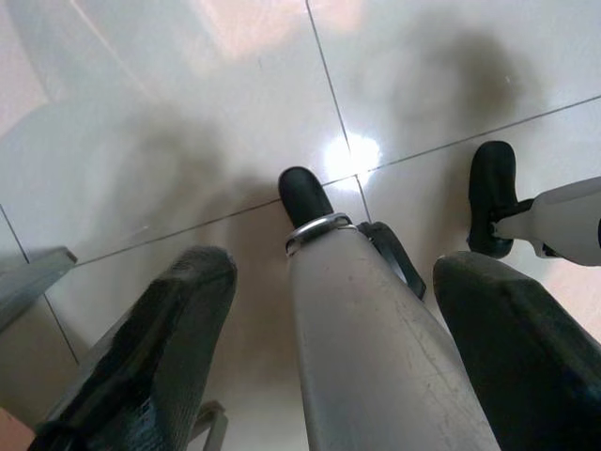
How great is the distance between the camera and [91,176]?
23.30 inches

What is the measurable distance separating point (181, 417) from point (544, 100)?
2.317ft

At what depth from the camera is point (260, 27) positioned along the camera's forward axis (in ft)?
1.842

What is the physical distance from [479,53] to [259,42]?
33.9cm

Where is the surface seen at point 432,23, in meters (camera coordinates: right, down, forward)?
(0.197, -0.305, 0.568)

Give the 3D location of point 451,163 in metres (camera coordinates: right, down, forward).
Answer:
(0.244, -0.102, 0.618)

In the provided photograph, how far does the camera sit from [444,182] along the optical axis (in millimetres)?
625

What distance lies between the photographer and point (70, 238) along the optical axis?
61.6cm

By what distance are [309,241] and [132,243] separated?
1.500ft

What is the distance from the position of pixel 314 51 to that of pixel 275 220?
0.271m

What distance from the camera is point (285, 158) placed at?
0.604 meters

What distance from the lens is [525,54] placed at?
58.3 cm

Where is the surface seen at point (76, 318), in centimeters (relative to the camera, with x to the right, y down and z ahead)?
(-39.7, 16.5, 66.0)

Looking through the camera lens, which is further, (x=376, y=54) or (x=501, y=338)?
(x=376, y=54)

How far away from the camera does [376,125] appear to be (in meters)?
0.601

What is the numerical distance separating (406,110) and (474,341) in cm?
56.6

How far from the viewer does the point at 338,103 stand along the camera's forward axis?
1.944ft

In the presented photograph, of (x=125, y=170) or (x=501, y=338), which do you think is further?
(x=125, y=170)

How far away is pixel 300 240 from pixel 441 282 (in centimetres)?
18.4

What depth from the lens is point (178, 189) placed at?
0.610 meters
